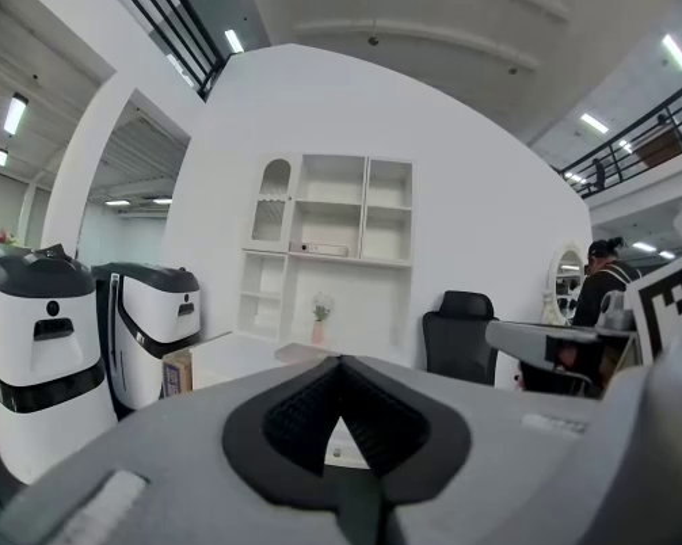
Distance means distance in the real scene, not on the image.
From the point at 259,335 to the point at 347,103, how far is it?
6.289ft

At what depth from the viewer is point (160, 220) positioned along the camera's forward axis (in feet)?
10.512

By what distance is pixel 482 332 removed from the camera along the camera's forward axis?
114.7 centimetres

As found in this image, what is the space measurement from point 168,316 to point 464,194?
210.7 cm

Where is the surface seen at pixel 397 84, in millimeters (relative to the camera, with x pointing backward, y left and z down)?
(-1407, -524, -1722)

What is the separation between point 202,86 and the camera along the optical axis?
1523 mm

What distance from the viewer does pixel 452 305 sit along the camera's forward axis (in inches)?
47.25

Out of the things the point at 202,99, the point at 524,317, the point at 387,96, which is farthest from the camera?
the point at 202,99

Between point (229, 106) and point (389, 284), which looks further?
point (229, 106)

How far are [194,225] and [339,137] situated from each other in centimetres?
140.1

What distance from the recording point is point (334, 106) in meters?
1.430

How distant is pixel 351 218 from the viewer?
4.496 ft

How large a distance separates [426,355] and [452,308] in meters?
0.338

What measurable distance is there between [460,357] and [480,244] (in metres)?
0.795

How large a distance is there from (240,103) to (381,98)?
1.367 m

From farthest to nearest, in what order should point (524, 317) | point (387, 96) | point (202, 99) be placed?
point (202, 99)
point (387, 96)
point (524, 317)

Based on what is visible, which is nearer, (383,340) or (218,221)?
(383,340)

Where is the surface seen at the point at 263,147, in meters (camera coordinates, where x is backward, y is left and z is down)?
(-1.458, 0.647, -1.031)

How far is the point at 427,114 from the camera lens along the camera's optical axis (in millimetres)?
1374

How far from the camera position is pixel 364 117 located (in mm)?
1406

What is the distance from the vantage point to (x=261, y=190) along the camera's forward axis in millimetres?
1170

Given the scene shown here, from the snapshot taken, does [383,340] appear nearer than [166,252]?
Yes

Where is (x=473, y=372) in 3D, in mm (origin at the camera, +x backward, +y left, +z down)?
(-1100, -830, 644)
